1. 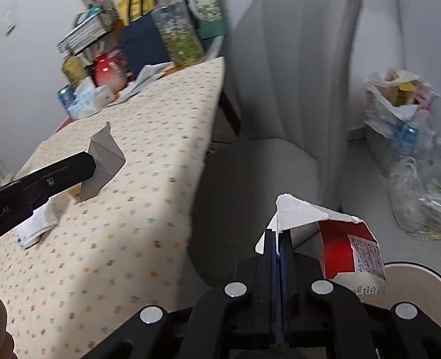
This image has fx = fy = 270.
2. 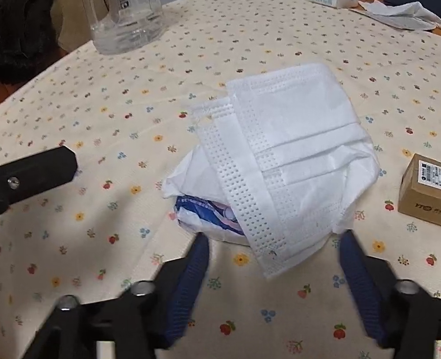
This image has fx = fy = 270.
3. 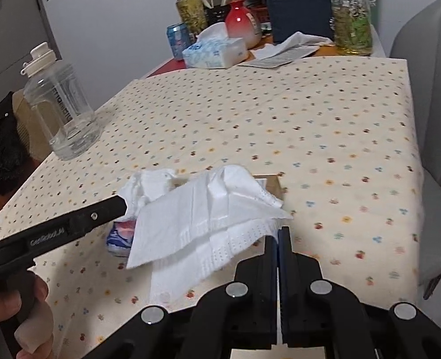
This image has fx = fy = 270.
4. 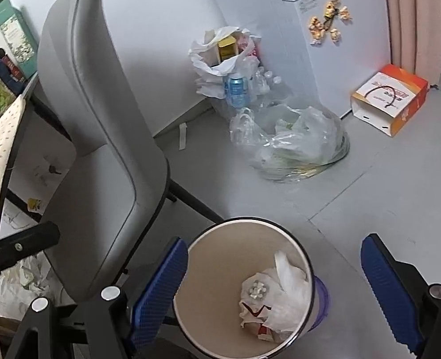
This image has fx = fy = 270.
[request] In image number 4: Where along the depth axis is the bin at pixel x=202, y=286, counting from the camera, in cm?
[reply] 51.3
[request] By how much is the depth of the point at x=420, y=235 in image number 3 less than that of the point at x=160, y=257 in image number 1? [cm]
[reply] 6.7
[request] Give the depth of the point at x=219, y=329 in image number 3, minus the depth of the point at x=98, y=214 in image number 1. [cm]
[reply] -26.6
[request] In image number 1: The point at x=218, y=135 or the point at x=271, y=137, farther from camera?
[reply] point at x=218, y=135
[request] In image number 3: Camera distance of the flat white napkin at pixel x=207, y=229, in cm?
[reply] 15.2
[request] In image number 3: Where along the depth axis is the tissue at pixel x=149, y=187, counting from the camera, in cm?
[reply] 26.1
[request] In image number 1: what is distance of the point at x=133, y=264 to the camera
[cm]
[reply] 24.4
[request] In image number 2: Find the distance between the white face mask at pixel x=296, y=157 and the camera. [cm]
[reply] 12.7
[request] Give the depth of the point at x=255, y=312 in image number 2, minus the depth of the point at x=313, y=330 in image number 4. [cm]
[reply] -52.9
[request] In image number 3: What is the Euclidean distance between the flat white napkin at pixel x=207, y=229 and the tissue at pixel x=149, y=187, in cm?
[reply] 12.7
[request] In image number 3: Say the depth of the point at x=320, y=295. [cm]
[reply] 7.2
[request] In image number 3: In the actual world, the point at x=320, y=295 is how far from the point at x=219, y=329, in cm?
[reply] 3.2
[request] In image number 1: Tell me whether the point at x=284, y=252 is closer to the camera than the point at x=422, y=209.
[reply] Yes
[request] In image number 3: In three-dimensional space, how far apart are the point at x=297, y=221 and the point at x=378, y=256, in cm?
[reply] 7.9
